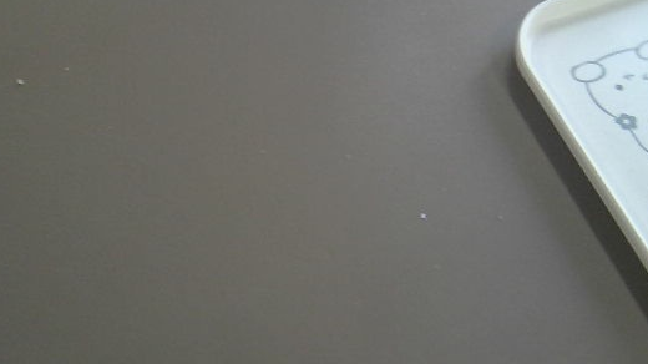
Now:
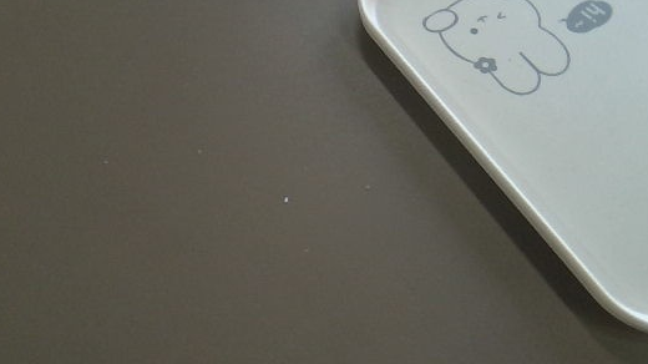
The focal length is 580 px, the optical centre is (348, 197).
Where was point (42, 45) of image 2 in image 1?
[219, 30]
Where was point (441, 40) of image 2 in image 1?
[587, 90]
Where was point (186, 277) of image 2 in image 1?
[327, 269]
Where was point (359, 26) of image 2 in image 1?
[511, 64]
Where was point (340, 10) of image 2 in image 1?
[494, 45]
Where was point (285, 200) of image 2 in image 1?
[423, 216]
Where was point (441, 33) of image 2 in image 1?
[588, 83]
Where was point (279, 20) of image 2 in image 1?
[436, 45]
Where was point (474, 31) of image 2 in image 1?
[619, 87]
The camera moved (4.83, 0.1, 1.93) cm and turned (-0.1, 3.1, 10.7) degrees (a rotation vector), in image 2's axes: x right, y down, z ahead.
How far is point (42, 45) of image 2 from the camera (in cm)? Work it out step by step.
In image 1: (219, 30)
Lens distortion: small
Without the rotation = (219, 30) rotated by (0.1, -3.1, -10.7) degrees = (156, 57)
Shift in x = 156 − 42 = 114 px
Pixels from centre = 156 − 348 = -192 px
Depth = (focal length × move right − pixels from centre × move ahead) ÷ shift = (580 × 4.83 − (-192) × 1.93) ÷ 114 = (2801.4 − (-370.56)) ÷ 114 = 3171.96 ÷ 114 = 27.8 cm
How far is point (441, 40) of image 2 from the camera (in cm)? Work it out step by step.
In image 1: (587, 90)
Lens distortion: small
Without the rotation = (587, 90) rotated by (0.1, -3.1, -10.7) degrees = (528, 52)
Shift in x = 528 − 441 = 87 px
Pixels from centre = 528 − 348 = 180 px
Depth = (focal length × move right − pixels from centre × move ahead) ÷ shift = (580 × 4.83 − 180 × 1.93) ÷ 87 = (2801.4 − 347.4) ÷ 87 = 2454 ÷ 87 = 28.2 cm
